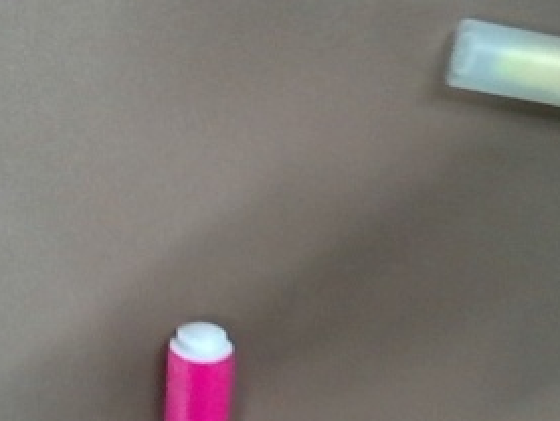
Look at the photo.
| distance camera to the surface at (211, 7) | 180 mm |
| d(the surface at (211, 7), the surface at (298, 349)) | 86 mm |
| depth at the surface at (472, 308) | 201 mm |
